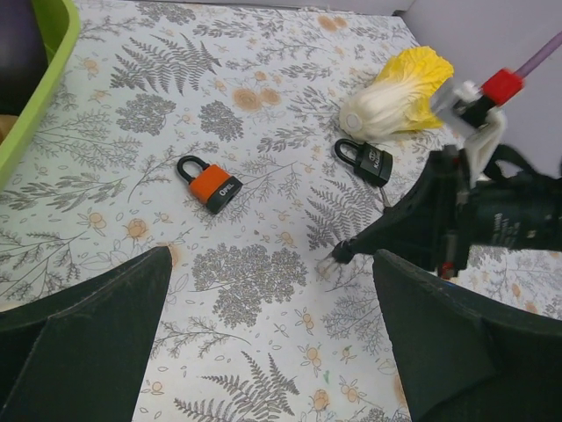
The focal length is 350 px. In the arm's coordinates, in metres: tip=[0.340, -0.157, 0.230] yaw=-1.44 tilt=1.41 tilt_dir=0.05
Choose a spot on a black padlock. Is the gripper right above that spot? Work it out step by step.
Black padlock: pixel (371, 164)
Going straight down, the gripper lands at: (178, 336)
Gap right in the image ≈ 0.231 m
Gap up in the image ≈ 0.244 m
Image right, in the arm's axes = (cos(yaw), sin(yaw)) = (cos(-1.44), sin(-1.44)) = (0.130, -0.991)
Image up, in the arm's axes = (-sin(yaw), cos(yaw)) = (0.991, 0.130)
Move = gap right × image right + gap up × image up = 0.231 × (0.130, -0.991) + 0.244 × (0.991, 0.130) = (0.272, -0.197) m
New position = tip + move = (0.340, -0.157) + (0.272, -0.197) = (0.612, -0.354) m
Distance to move = √(0.272² + (-0.197)²) = 0.336 m
Lined up (within 0.02 m)? 0.336 ≥ 0.02, so no
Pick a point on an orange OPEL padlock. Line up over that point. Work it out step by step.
Orange OPEL padlock: pixel (215, 188)
Going straight down, the gripper lands at: (178, 336)
Gap right in the image ≈ 0.014 m
Gap up in the image ≈ 0.147 m
Image right, in the arm's axes = (cos(yaw), sin(yaw)) = (cos(-1.44), sin(-1.44)) = (0.130, -0.991)
Image up, in the arm's axes = (-sin(yaw), cos(yaw)) = (0.991, 0.130)
Move = gap right × image right + gap up × image up = 0.014 × (0.130, -0.991) + 0.147 × (0.991, 0.130) = (0.147, 0.005) m
New position = tip + move = (0.340, -0.157) + (0.147, 0.005) = (0.487, -0.152) m
Distance to move = √(0.147² + 0.005²) = 0.147 m
Lined up before the move (within 0.02 m)? 0.147 ≥ 0.02, so no
